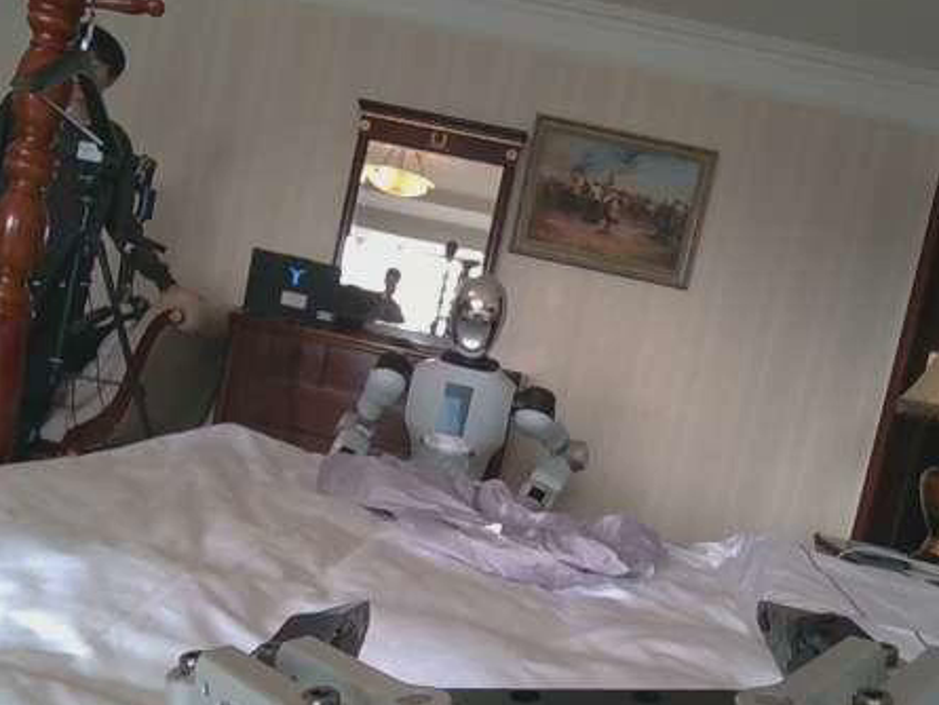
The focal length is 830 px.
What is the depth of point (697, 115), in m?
3.588
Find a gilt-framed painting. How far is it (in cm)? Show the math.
Pixel: (612, 201)
Edge pixels: (523, 182), (701, 220)
Apparent span = √((701 - 523)² + (220 - 182)²) = 182 px
Physical span ≈ 79.4 cm
Depth = focal length · physical span / apparent span = 830 · 79.4 / 182 = 362.1 cm
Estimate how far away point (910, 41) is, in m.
3.298
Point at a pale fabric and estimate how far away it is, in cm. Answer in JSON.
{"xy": [36, 592], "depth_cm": 68.7}
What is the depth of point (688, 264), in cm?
362.2
